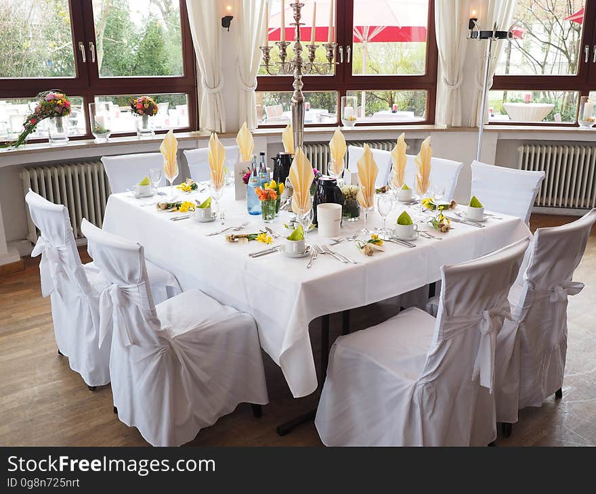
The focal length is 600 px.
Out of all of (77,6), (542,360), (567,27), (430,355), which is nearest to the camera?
(430,355)

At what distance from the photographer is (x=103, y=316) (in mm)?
2299

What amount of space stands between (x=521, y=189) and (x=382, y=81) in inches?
111

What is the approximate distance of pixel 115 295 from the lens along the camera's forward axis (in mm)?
2172

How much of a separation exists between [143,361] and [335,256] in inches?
32.1

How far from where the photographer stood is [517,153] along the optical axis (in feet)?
18.8

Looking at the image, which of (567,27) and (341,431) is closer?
(341,431)

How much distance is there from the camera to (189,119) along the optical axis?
528cm

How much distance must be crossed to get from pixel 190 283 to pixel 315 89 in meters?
3.28

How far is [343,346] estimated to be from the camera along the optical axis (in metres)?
2.17

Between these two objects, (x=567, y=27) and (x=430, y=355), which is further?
(x=567, y=27)

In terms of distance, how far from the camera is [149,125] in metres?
4.89

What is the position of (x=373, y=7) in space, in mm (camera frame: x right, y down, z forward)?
(699, -2221, 5512)

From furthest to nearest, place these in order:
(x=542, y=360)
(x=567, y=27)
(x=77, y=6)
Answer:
1. (x=567, y=27)
2. (x=77, y=6)
3. (x=542, y=360)

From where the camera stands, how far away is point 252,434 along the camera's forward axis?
2.38m

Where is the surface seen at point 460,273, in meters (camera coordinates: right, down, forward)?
(0.49, 0.08, 1.79)

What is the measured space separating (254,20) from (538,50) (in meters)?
2.70

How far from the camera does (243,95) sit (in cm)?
515

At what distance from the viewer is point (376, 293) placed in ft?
7.50

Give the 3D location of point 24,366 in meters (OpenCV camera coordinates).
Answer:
(-1.34, 0.58, 2.91)

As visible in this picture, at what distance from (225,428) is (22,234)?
2.99m

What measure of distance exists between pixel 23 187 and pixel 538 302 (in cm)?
378

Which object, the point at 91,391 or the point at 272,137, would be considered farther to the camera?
the point at 272,137
